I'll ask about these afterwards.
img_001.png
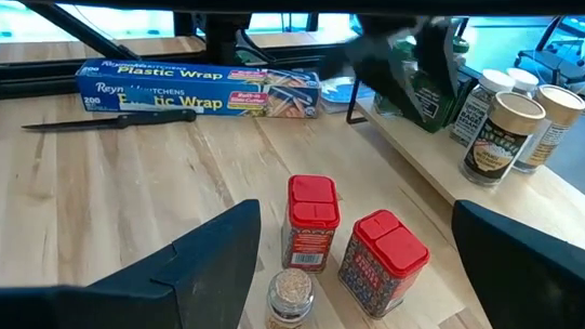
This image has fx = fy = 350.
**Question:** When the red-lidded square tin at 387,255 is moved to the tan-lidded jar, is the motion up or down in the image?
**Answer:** Up

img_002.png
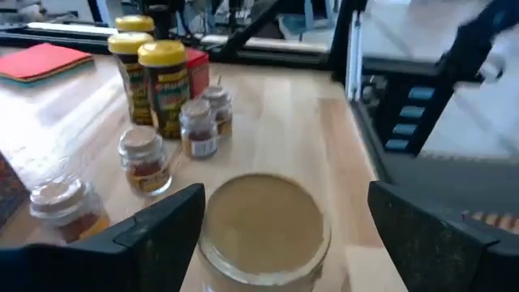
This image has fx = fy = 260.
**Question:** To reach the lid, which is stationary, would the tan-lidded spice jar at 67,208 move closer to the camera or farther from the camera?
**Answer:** Farther

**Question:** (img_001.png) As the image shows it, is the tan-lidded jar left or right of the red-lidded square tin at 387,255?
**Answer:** Right

